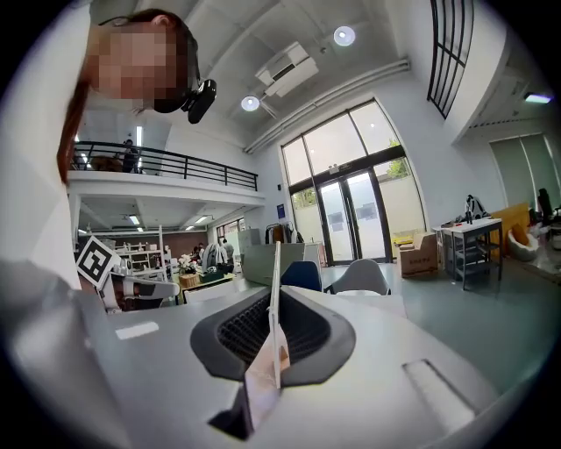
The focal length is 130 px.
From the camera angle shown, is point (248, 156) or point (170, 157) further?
point (248, 156)

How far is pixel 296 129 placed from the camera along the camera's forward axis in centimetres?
394.0

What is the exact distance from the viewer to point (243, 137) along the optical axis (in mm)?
4873

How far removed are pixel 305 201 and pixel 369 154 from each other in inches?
90.18

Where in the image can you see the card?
(273, 298)

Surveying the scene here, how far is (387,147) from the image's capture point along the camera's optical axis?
2.56 m

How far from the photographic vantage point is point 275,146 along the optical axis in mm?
4568

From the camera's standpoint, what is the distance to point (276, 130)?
4137mm

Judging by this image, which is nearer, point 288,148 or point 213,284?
point 213,284

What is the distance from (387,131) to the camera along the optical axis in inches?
98.86

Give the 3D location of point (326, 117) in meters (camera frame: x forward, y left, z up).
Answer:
(3.488, -1.515, 3.340)

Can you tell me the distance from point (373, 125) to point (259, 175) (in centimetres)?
424.1

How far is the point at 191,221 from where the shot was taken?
17.769 feet

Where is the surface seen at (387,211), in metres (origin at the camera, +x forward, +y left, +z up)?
(2.731, -2.643, 0.248)

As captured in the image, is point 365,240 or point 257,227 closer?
point 365,240

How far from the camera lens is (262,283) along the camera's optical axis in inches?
130.67

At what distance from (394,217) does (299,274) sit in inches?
118.18

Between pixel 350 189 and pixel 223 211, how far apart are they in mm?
4990
